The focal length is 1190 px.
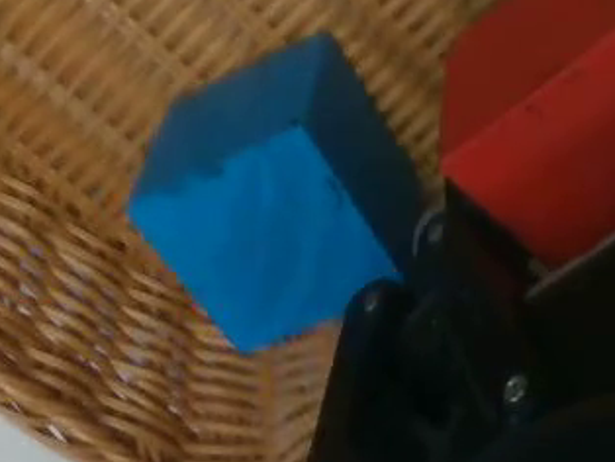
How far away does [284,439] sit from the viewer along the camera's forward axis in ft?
1.117

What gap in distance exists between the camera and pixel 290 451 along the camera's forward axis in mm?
336

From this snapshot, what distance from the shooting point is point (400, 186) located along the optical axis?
297mm

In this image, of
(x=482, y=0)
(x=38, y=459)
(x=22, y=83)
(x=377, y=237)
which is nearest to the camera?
(x=377, y=237)

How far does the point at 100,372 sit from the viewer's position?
13.36 inches

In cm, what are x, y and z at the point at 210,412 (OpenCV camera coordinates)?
(-2.8, 5.3, 35.1)

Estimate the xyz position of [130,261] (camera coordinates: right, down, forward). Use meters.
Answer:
(-0.051, 0.009, 0.353)

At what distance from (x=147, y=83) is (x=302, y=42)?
0.157ft

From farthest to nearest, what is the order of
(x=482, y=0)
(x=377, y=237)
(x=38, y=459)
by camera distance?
(x=38, y=459), (x=482, y=0), (x=377, y=237)

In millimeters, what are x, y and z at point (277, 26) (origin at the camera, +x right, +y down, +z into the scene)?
(-8, -52, 303)

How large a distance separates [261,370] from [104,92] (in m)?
0.095

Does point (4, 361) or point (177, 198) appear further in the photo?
point (4, 361)

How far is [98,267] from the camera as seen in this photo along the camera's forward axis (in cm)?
34.9

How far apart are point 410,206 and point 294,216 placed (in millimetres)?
42

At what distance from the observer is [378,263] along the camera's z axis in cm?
26.8

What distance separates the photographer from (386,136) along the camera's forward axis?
0.304 metres

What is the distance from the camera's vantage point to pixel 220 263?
0.277 metres

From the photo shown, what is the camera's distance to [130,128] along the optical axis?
0.327 meters

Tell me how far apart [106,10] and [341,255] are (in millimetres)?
92

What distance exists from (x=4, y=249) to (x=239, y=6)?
96 millimetres

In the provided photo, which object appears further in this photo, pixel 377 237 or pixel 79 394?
pixel 79 394

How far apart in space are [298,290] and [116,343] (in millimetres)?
88

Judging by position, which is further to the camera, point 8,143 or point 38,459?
point 38,459
